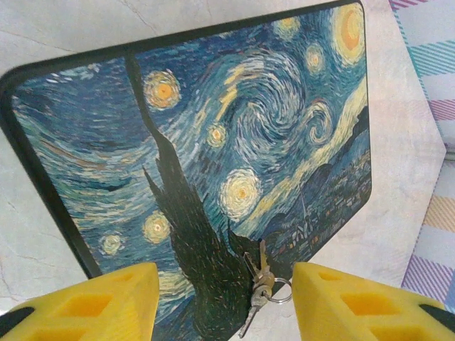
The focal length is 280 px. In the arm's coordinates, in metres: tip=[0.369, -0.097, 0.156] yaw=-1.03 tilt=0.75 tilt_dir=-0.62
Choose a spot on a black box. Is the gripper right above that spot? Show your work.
Black box: at (214, 142)
Spot straight below the gripper: (151, 230)
Offset right in the picture ≈ 0.038 m
Offset up in the picture ≈ 0.040 m
Picture right, in the arm's axes = (cos(yaw), sin(yaw)) = (cos(-1.03), sin(-1.03)) = (0.515, -0.857)
Picture up, in the arm's axes = (-sin(yaw), cos(yaw)) = (0.857, 0.515)
Move = offset right × picture right + offset up × picture up = 0.038 × (0.515, -0.857) + 0.040 × (0.857, 0.515) = (0.054, -0.012) m
Goal = tip + move = (0.369, -0.097) + (0.054, -0.012) = (0.423, -0.109) m
Length of the move = √(0.054² + (-0.012)²) = 0.055 m
Lined up (within 0.02 m)? 0.055 ≥ 0.02, so no
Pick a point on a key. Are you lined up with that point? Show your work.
Key: at (257, 291)
Spot straight below the gripper: (151, 230)
Offset right in the picture ≈ 0.070 m
Offset up in the picture ≈ -0.061 m
Picture right, in the arm's axes = (cos(yaw), sin(yaw)) = (cos(-1.03), sin(-1.03)) = (0.515, -0.857)
Picture up, in the arm's axes = (-sin(yaw), cos(yaw)) = (0.857, 0.515)
Move = offset right × picture right + offset up × picture up = 0.070 × (0.515, -0.857) + (-0.061) × (0.857, 0.515) = (-0.016, -0.091) m
Goal = tip + move = (0.369, -0.097) + (-0.016, -0.091) = (0.353, -0.188) m
Length of the move = √((-0.016)² + (-0.091)²) = 0.092 m
Lined up (within 0.02 m)? 0.092 ≥ 0.02, so no
